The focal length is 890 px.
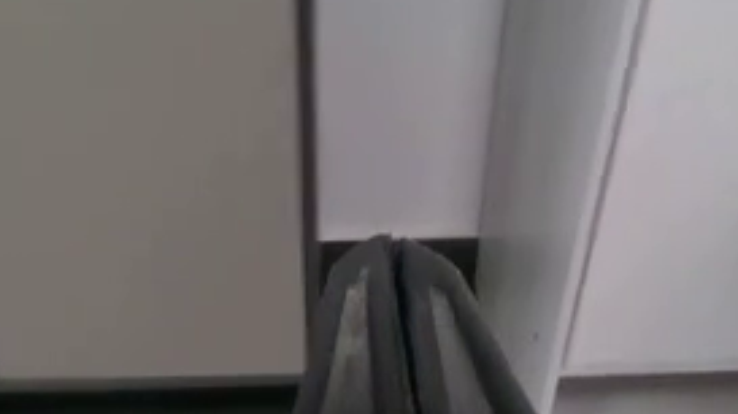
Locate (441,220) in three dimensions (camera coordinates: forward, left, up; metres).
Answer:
(0.942, -0.073, -0.016)

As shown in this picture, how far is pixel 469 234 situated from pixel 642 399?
0.245 m

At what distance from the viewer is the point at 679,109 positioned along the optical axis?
0.574 m

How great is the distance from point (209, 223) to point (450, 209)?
0.395 metres

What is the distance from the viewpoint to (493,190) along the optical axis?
87.1 centimetres

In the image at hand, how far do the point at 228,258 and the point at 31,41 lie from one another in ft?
0.608

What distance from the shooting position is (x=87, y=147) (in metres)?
0.549

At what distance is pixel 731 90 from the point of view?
1.874 ft

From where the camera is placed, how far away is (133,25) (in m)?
0.509

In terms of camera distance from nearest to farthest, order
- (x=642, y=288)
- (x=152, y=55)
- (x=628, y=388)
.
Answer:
(x=152, y=55), (x=642, y=288), (x=628, y=388)

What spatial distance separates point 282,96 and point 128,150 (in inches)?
4.05

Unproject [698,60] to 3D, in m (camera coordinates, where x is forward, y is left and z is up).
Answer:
(0.558, -0.196, 0.086)

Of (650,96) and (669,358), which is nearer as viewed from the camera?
(650,96)

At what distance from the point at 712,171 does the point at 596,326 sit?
0.463 ft

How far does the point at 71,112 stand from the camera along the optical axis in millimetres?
536

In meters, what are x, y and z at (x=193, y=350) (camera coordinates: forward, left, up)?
(0.648, 0.131, -0.106)

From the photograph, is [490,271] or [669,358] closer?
[669,358]

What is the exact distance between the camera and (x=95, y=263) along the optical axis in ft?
1.963

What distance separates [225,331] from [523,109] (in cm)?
30.7

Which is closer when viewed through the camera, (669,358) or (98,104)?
(98,104)

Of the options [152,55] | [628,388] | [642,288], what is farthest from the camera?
[628,388]

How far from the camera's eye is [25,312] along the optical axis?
617 millimetres

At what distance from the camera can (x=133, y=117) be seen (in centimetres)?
53.9
